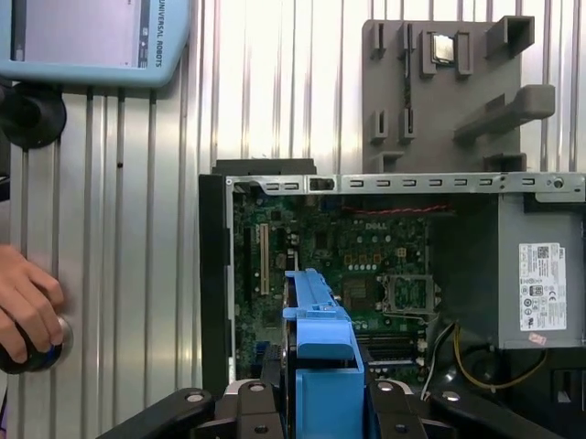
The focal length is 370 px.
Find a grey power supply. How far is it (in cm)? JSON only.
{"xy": [540, 274], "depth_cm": 31.9}
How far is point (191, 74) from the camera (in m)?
0.468
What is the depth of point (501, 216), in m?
0.318
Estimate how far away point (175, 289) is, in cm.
46.7
